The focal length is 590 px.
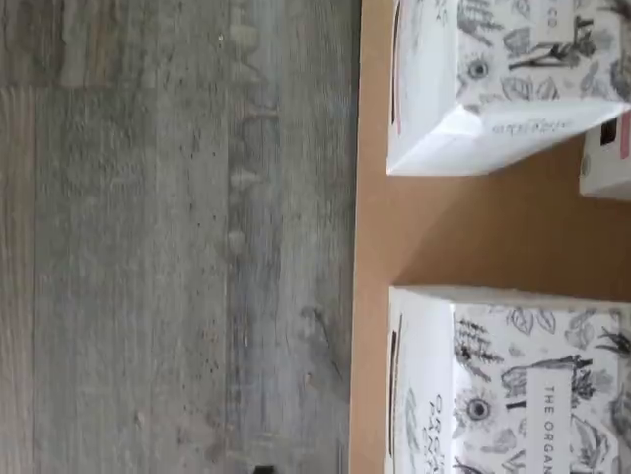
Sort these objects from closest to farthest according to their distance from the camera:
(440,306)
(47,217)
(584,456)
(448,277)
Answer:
(584,456) → (440,306) → (448,277) → (47,217)

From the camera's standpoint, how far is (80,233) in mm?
449

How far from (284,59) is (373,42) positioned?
9.1 cm

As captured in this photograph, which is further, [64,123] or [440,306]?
[64,123]

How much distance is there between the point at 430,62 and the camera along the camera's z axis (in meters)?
0.249

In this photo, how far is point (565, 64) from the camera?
204 millimetres

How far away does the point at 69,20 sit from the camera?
0.451 meters

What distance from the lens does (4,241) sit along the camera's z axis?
44.6 centimetres

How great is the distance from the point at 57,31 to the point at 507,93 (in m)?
0.377

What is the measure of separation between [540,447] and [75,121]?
0.394 meters

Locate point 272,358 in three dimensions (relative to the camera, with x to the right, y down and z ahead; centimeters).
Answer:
(-4.0, 8.5, 45.7)

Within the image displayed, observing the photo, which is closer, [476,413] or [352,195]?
[476,413]

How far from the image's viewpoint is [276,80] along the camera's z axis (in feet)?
1.504

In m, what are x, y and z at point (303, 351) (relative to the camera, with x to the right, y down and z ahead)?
(-0.016, 0.079, 0.458)

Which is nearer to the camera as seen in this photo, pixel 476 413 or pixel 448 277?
pixel 476 413

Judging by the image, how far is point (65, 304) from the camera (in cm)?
44.8

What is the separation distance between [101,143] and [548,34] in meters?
0.347

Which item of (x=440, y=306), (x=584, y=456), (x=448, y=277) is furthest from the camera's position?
(x=448, y=277)

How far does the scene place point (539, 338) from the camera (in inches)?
7.92

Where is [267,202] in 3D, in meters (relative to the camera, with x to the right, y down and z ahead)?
(-0.044, -0.035, 0.457)

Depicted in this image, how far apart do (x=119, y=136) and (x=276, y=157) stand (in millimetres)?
119

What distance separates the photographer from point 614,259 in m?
0.387

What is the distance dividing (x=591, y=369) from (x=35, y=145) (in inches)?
16.16
